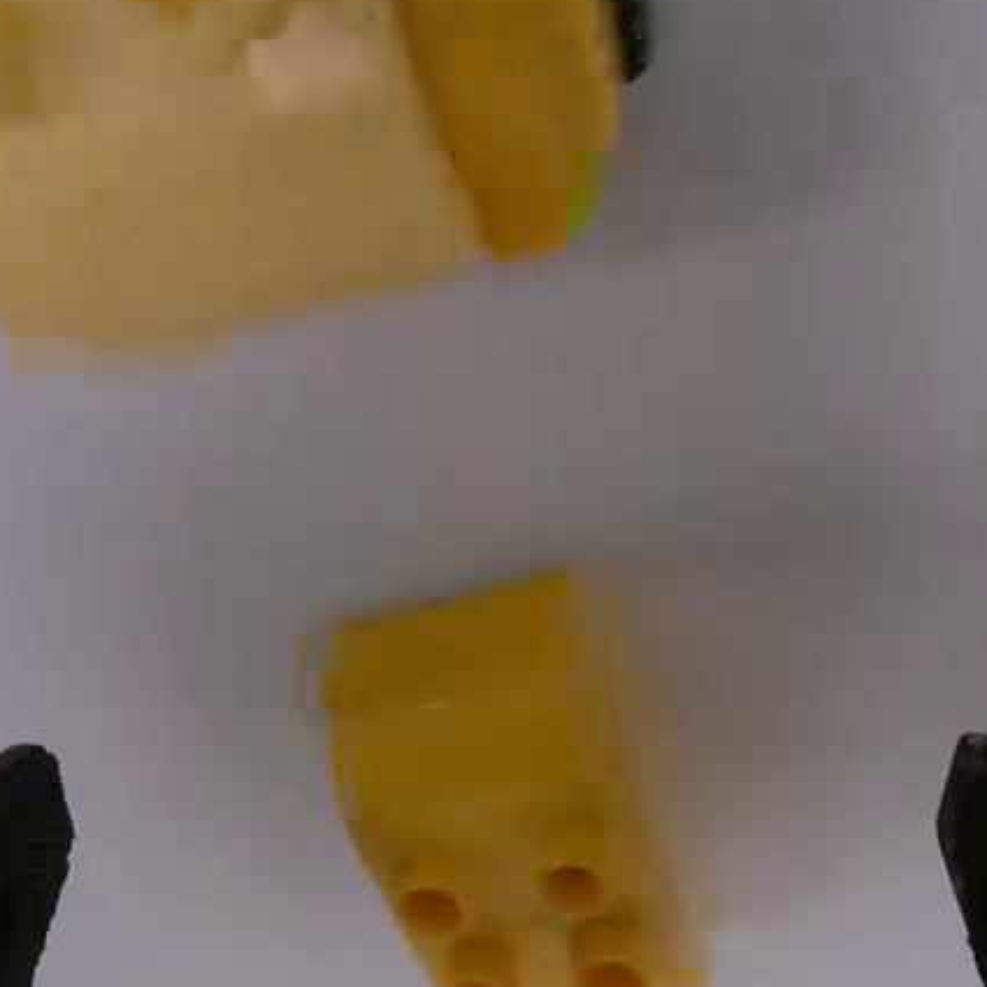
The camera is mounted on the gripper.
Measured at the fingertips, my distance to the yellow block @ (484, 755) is 0.4 centimeters.
